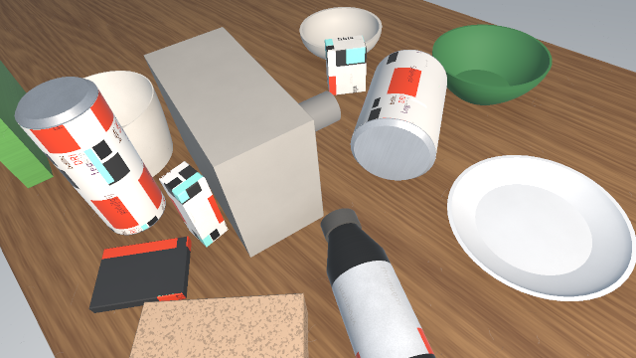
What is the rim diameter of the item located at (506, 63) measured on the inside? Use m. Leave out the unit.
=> 0.114
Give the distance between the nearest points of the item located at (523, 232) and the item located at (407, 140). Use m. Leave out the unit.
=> 0.024
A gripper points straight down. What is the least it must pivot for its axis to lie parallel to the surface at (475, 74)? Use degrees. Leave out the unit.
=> 88
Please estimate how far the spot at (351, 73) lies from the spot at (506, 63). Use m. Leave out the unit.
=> 0.181
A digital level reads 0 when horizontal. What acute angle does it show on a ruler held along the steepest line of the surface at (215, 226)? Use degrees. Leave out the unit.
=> 90
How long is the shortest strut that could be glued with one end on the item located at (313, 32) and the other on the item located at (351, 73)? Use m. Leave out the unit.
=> 0.010
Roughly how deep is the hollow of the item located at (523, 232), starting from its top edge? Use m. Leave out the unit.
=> 0.011
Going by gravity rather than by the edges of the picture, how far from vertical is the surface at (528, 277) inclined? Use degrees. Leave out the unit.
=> 67
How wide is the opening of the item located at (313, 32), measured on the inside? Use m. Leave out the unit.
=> 0.095
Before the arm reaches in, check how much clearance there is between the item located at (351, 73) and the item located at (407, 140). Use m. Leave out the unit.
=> 0.025
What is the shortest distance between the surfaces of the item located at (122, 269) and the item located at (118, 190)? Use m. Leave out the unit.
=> 0.014
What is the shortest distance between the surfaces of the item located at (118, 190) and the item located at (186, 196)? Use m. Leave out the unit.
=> 0.031
